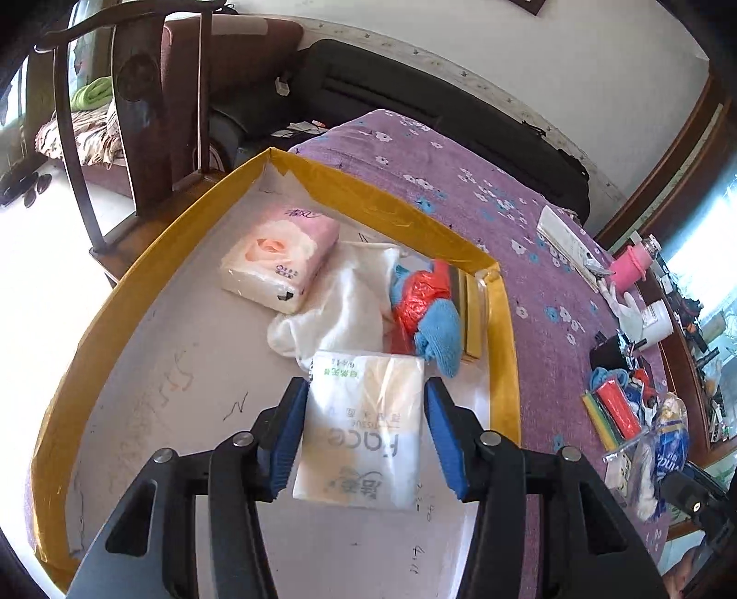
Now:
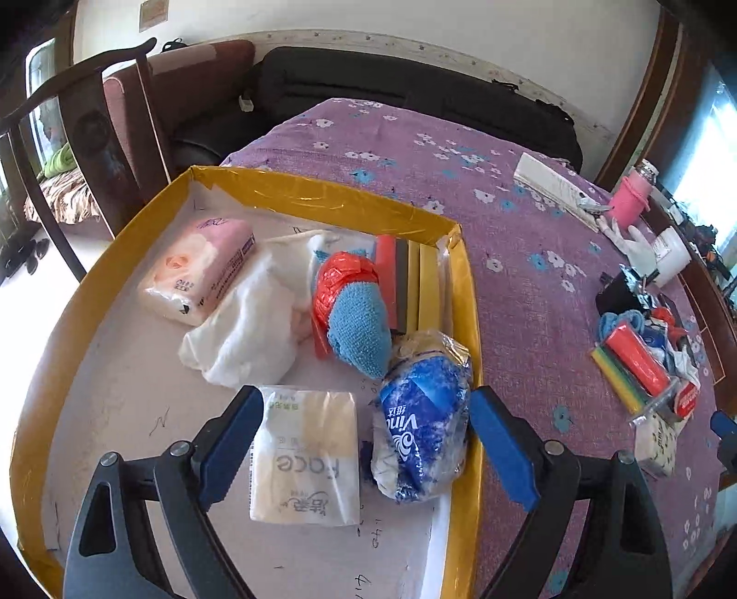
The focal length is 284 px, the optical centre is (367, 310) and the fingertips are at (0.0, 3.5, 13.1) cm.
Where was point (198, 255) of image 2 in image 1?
[295, 243]
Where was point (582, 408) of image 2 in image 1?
[572, 440]
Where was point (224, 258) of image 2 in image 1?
[320, 252]
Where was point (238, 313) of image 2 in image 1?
[340, 308]
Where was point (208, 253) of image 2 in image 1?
[307, 245]
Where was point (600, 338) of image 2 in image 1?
[590, 387]
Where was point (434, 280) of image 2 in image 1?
[476, 307]
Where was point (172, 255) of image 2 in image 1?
[264, 238]
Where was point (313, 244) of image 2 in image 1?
[389, 257]
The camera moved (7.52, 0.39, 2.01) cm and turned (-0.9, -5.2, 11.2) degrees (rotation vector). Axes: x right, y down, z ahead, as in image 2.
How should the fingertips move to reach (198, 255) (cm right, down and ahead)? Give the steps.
Same point in image 1: (295, 243)
Lens distortion: too large to triangulate
Estimated depth: about 15.3 cm
Right of the camera: about -10.6 cm
Down from the camera: about -3.5 cm
From the fingertips = (right, down, depth) - fingertips = (-10.6, -3.5, 15.3) - (0.0, 3.5, 13.1) = (-10.6, -7.0, 2.2) cm
Between the fingers? no
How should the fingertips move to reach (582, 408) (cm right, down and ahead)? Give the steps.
Same point in image 1: (572, 440)
Lens distortion: too large to triangulate
Estimated depth: about 17.3 cm
Right of the camera: about 17.7 cm
Down from the camera: about 8.1 cm
From the fingertips = (right, down, depth) - fingertips = (17.7, 8.1, 17.3) - (0.0, 3.5, 13.1) = (17.7, 4.6, 4.2) cm
Between the fingers? no
